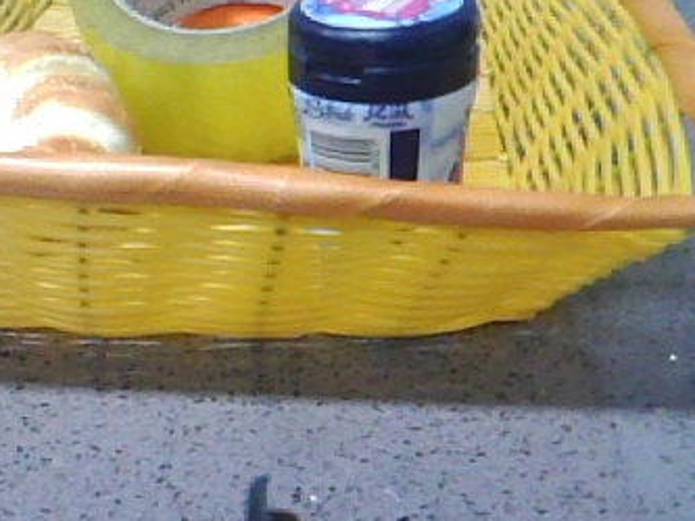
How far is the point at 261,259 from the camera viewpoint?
23.9 cm

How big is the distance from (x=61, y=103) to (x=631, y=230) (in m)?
0.167

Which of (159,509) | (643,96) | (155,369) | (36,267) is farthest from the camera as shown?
(643,96)

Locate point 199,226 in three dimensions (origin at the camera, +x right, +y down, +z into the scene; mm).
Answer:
(-33, -8, 229)

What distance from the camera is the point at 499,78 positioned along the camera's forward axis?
1.464 feet

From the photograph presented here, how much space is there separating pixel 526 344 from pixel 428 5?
0.094 meters

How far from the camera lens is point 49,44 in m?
0.326

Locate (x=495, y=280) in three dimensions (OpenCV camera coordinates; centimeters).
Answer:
(3.5, 0.5, 25.2)

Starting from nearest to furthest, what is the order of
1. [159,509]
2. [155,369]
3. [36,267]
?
[159,509] < [36,267] < [155,369]

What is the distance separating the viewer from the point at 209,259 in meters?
0.240

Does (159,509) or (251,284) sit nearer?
(159,509)

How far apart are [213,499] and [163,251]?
0.192ft

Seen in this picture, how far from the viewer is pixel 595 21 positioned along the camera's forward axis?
0.367 metres

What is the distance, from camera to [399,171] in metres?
0.262

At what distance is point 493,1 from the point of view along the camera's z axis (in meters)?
0.506

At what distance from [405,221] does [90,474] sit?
91 millimetres

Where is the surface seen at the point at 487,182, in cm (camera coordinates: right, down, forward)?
(4.8, -2.7, 37.1)

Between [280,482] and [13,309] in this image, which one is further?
[13,309]

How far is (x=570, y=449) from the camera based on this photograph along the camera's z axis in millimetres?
247

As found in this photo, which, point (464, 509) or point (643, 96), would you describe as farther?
point (643, 96)

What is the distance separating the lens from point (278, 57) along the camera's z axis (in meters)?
0.336

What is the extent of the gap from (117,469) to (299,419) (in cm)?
4.7

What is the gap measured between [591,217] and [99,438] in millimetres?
122
